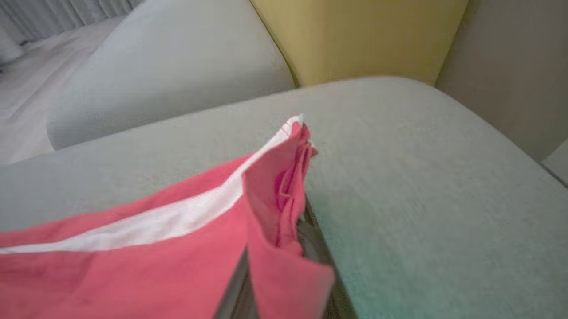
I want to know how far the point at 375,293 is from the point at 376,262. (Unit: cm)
They're about 2.1 centimeters apart.
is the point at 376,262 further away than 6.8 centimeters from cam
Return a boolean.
true
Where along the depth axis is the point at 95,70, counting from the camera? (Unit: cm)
It's roughly 51.0 centimeters from the lens.
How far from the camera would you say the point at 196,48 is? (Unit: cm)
Roughly 50.5 centimeters.
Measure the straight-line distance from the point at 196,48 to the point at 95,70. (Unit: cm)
Roughly 25.5 centimeters.
